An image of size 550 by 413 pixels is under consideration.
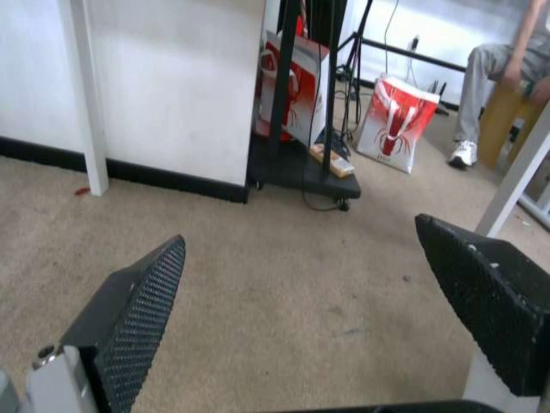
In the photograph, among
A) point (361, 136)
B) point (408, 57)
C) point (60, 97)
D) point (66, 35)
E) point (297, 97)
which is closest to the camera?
point (66, 35)

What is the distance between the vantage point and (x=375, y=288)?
2.614 ft

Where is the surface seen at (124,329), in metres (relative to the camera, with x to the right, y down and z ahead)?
(-0.041, 0.024, 0.074)

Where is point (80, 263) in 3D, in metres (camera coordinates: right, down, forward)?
(-0.461, 0.089, 0.643)

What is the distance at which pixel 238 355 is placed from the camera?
1.866ft

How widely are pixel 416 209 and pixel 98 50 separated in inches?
48.12

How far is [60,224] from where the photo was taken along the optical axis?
71.0 cm

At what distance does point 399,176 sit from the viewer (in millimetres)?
1392

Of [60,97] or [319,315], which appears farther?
[60,97]

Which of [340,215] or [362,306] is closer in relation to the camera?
[362,306]

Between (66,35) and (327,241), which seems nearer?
(66,35)

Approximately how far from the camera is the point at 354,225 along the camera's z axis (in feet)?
3.269

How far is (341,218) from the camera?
101.3cm

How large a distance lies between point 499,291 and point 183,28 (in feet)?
2.661

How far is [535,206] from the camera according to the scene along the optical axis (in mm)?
1381

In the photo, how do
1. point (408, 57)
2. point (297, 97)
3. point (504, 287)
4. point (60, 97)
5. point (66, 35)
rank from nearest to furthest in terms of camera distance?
point (504, 287) → point (66, 35) → point (60, 97) → point (297, 97) → point (408, 57)

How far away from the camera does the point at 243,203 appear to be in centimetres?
94.3

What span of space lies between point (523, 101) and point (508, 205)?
1.246m

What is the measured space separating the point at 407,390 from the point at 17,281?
855 millimetres

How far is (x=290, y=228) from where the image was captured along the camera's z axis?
904 mm

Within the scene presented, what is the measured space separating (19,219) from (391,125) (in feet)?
4.714

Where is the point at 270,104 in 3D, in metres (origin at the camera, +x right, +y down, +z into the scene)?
(-0.021, -0.322, 1.104)

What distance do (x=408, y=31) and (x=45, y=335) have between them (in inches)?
123.33
